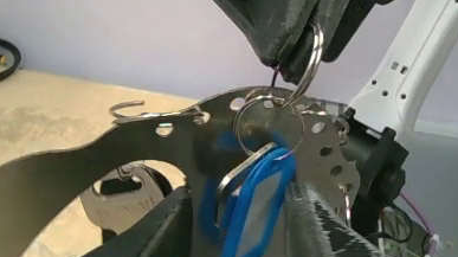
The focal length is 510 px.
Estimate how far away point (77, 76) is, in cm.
87.5
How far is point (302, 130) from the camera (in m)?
0.136
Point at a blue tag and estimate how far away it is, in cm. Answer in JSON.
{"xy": [251, 212], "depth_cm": 13.0}
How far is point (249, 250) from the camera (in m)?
0.134
